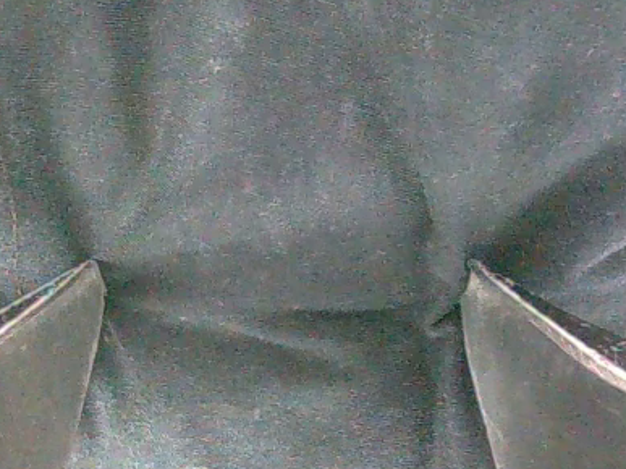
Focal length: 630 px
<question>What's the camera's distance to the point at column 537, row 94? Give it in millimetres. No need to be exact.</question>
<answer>128mm</answer>
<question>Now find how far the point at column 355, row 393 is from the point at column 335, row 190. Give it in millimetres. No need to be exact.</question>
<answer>55mm</answer>
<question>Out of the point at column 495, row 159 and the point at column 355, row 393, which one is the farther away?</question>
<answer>The point at column 355, row 393</answer>
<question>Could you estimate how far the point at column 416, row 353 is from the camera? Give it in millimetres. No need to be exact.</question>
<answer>157mm</answer>
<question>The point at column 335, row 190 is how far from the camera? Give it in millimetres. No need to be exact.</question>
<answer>139mm</answer>
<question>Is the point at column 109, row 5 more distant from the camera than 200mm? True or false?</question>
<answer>False</answer>
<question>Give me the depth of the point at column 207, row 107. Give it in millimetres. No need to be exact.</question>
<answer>133mm</answer>
